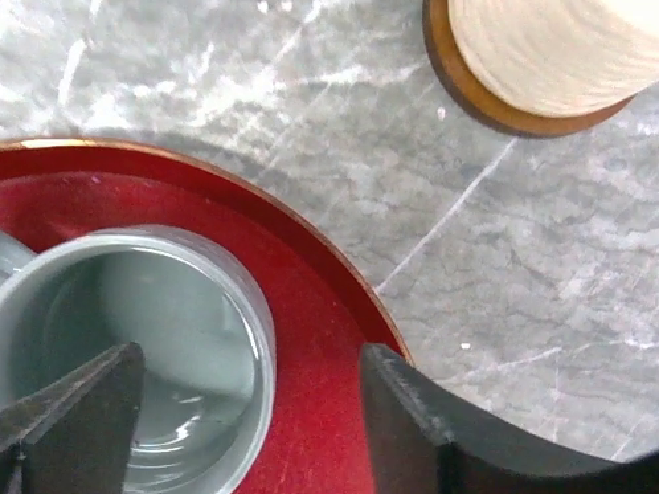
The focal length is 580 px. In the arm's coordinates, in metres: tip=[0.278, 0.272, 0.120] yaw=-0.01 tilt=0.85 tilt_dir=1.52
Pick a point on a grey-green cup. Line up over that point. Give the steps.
Grey-green cup: at (143, 285)
Going straight down, the gripper lands at: (250, 344)
Offset right in the picture ≈ -0.045 m
Offset up in the picture ≈ 0.016 m
Picture right, in the arm's axes = (cos(yaw), sin(yaw)) = (cos(-0.01), sin(-0.01)) = (1.000, -0.010)
Picture up, in the arm's axes = (-sin(yaw), cos(yaw)) = (0.010, 1.000)
Move = offset right * picture right + offset up * picture up = -0.045 * (1.000, -0.010) + 0.016 * (0.010, 1.000) = (-0.045, 0.016) m
New position = tip + move = (0.278, 0.272) + (-0.045, 0.016) = (0.233, 0.288) m
Length of the move = sqrt((-0.045)^2 + 0.016^2) = 0.048 m
Already lined up (within 0.02 m)? 0.048 >= 0.02, so no
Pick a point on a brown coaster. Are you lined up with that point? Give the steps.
Brown coaster: at (490, 110)
Going straight down, the gripper lands at: (250, 344)
Offset right in the picture ≈ 0.106 m
Offset up in the picture ≈ 0.093 m
Picture right, in the arm's axes = (cos(yaw), sin(yaw)) = (cos(-0.01), sin(-0.01)) = (1.000, -0.010)
Picture up, in the arm's axes = (-sin(yaw), cos(yaw)) = (0.010, 1.000)
Move = offset right * picture right + offset up * picture up = 0.106 * (1.000, -0.010) + 0.093 * (0.010, 1.000) = (0.107, 0.092) m
New position = tip + move = (0.278, 0.272) + (0.107, 0.092) = (0.385, 0.364) m
Length of the move = sqrt(0.107^2 + 0.092^2) = 0.141 m
Lined up (within 0.02 m)? 0.141 >= 0.02, so no
